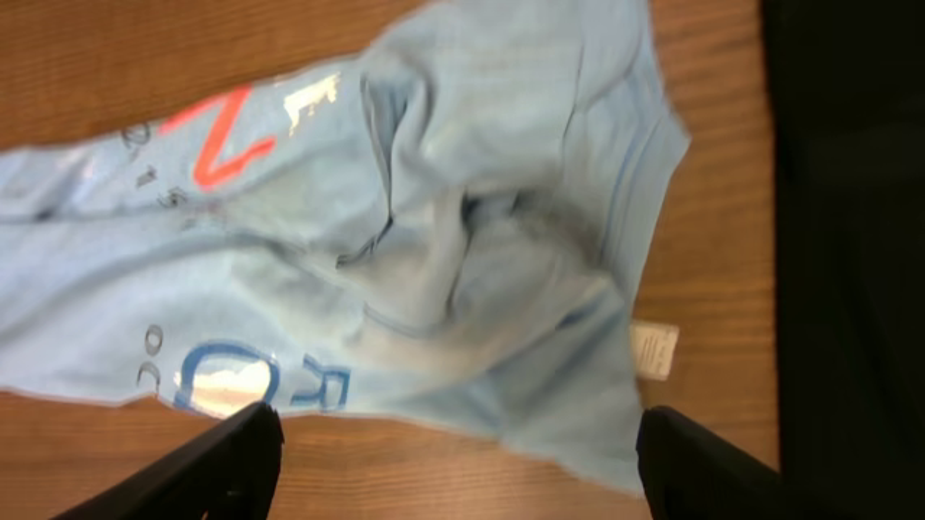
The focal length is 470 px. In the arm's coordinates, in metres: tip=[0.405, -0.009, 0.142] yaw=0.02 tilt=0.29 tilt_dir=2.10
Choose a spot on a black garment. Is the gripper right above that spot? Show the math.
Black garment: at (846, 44)
Going straight down, the gripper lands at: (501, 280)
Error right in the picture ≈ 0.139 m
Error up in the picture ≈ 0.104 m
Picture right, in the arm's axes = (cos(yaw), sin(yaw)) = (cos(0.02), sin(0.02)) = (1.000, 0.020)
Picture up, in the arm's axes = (-sin(yaw), cos(yaw)) = (-0.020, 1.000)
Move = error right × picture right + error up × picture up = 0.139 × (1.000, 0.020) + 0.104 × (-0.020, 1.000) = (0.137, 0.107) m
New position = tip + move = (0.405, -0.009) + (0.137, 0.107) = (0.542, 0.098) m
Length of the move = √(0.137² + 0.107²) = 0.174 m
Lined up (within 0.02 m)? 0.174 ≥ 0.02, so no
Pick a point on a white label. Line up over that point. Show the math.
White label: at (654, 337)
Going straight down, the gripper lands at: (501, 280)
Error right in the picture ≈ 0.075 m
Error up in the picture ≈ -0.029 m
Picture right, in the arm's axes = (cos(yaw), sin(yaw)) = (cos(0.02), sin(0.02)) = (1.000, 0.020)
Picture up, in the arm's axes = (-sin(yaw), cos(yaw)) = (-0.020, 1.000)
Move = error right × picture right + error up × picture up = 0.075 × (1.000, 0.020) + (-0.029) × (-0.020, 1.000) = (0.076, -0.028) m
New position = tip + move = (0.405, -0.009) + (0.076, -0.028) = (0.481, -0.037) m
Length of the move = √(0.076² + (-0.028)²) = 0.081 m
Already lined up (within 0.02 m)? 0.081 ≥ 0.02, so no
